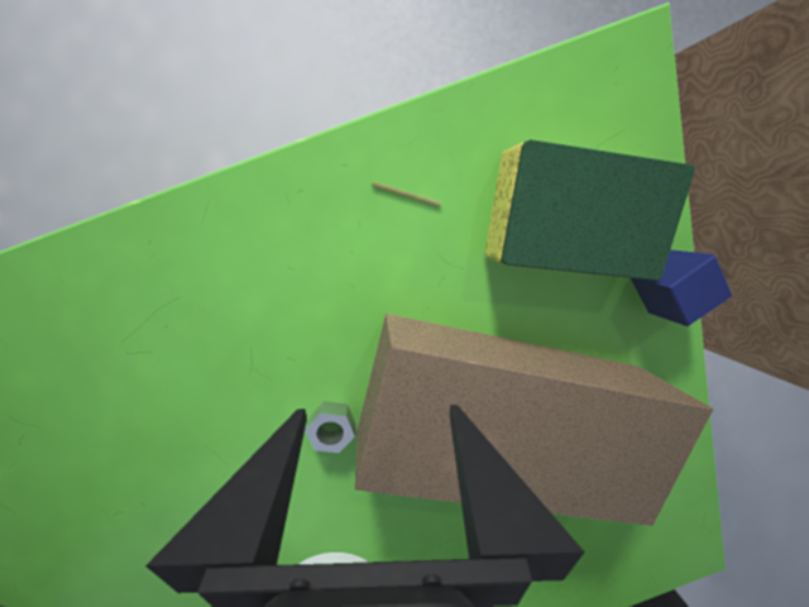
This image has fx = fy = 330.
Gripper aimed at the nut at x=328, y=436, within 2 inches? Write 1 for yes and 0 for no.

0

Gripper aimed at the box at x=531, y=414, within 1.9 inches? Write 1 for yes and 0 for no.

0

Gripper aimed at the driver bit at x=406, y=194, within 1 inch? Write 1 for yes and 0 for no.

0

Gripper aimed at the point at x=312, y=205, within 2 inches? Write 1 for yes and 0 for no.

0

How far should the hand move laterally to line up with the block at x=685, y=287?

right by 8.1 inches

